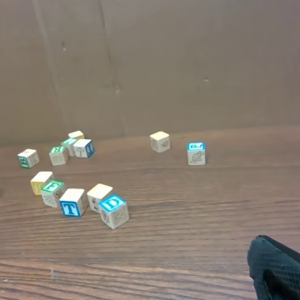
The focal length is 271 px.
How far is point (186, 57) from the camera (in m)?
0.55
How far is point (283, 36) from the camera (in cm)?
49.7
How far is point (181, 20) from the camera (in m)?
0.52
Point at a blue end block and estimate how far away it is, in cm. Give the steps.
Position in the image: (115, 211)
Edge pixels: (106, 198), (122, 224)
Apparent size = √((122 − 106)² + (224 − 198)²) = 31 px
Physical size ≈ 4.1 cm
Depth = focal length × physical size / apparent size = 271 × 4.1 / 31 = 35.8 cm
